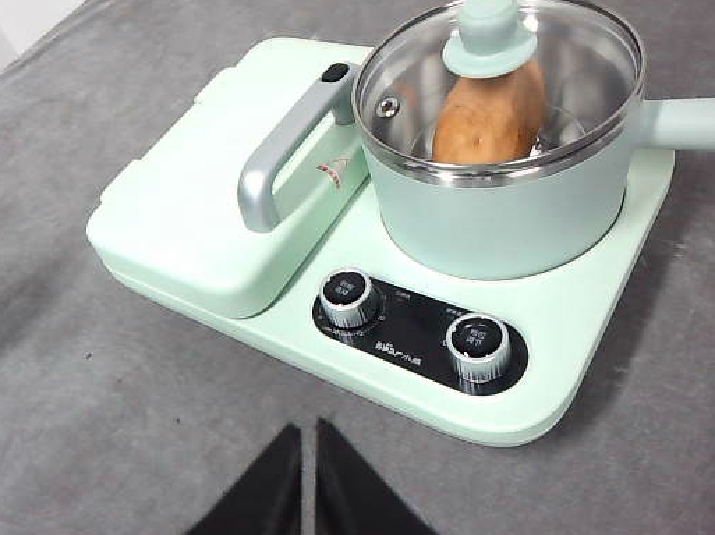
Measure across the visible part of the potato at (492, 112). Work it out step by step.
True size ≈ 5.8 cm
Opposite edges: (440, 118), (544, 108)
Size in pixels = sqrt((544 - 440)^2 + (118 - 108)^2) = 104 px
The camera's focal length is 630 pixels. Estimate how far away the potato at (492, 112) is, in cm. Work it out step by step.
Distance from the camera = focal length * true size / size in pixels = 630 * 5.8 / 104 = 35.1 cm
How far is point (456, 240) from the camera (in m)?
0.36
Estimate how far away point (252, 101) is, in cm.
50.3
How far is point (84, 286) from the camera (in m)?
0.56
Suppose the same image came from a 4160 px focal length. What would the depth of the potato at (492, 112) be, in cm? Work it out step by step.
Distance from the camera = focal length * true size / size in pixels = 4160 * 5.8 / 104 = 232.0 cm
